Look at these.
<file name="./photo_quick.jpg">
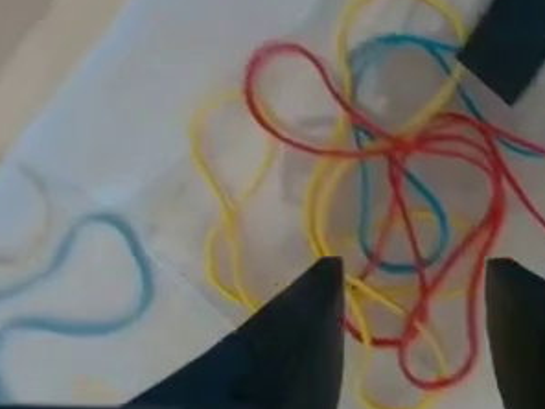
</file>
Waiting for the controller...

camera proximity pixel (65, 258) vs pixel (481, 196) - Pixel (481, 196).
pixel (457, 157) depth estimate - 18.2 cm.
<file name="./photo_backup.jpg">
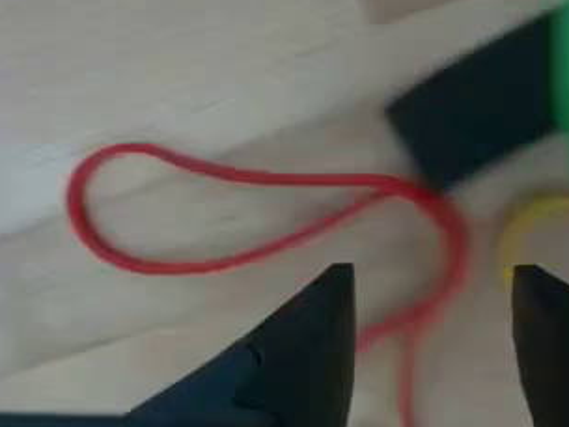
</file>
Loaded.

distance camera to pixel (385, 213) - 12.8 cm.
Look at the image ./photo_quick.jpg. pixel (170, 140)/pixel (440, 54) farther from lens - Pixel (170, 140).
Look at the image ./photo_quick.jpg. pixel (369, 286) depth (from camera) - 19.6 cm.
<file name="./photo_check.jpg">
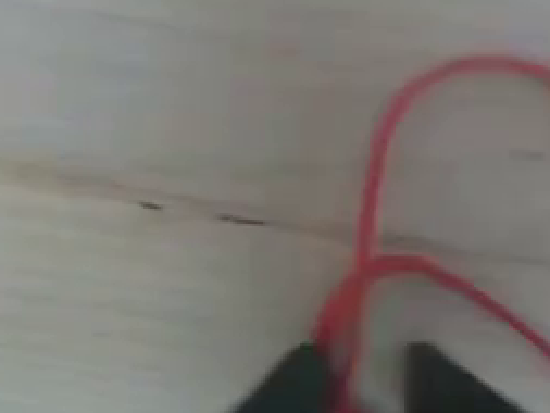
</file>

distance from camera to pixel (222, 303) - 10.0 cm.
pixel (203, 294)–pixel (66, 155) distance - 2.6 cm.
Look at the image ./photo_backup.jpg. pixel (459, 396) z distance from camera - 13.2 cm.
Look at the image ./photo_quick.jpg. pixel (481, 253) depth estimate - 18.7 cm.
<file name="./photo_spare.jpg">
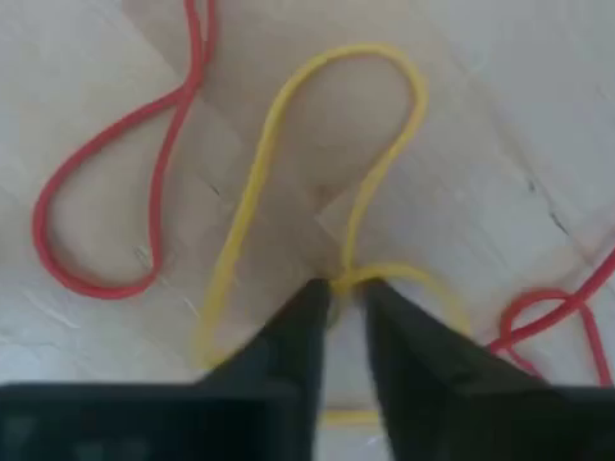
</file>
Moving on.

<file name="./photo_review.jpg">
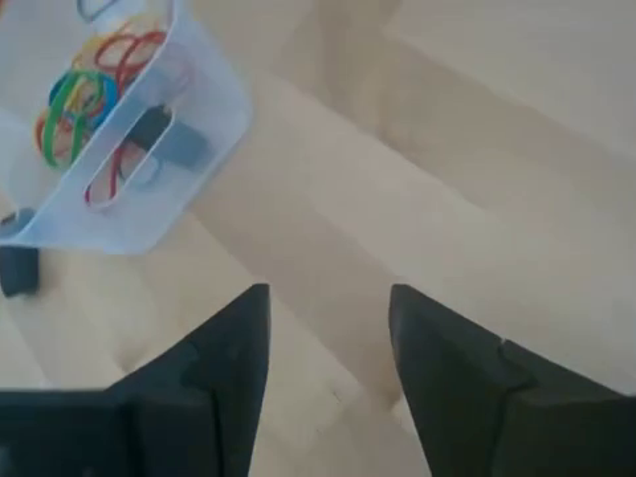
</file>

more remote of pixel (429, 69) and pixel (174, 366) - Pixel (429, 69).
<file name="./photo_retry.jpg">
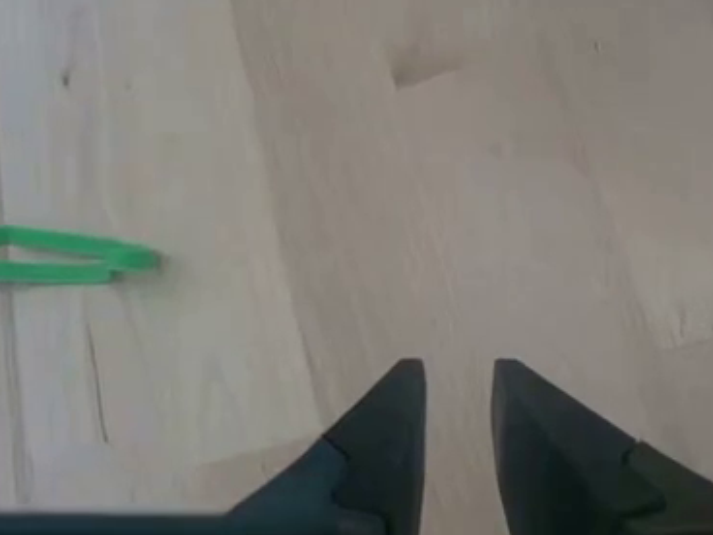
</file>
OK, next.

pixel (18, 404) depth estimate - 20.2 cm.
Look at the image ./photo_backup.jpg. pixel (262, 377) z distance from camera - 6.6 cm.
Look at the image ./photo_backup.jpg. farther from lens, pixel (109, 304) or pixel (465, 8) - Pixel (109, 304).
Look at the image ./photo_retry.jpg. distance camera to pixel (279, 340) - 18.7 cm.
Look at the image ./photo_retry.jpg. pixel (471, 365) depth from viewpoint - 17.2 cm.
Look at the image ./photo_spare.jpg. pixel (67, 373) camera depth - 10.1 cm.
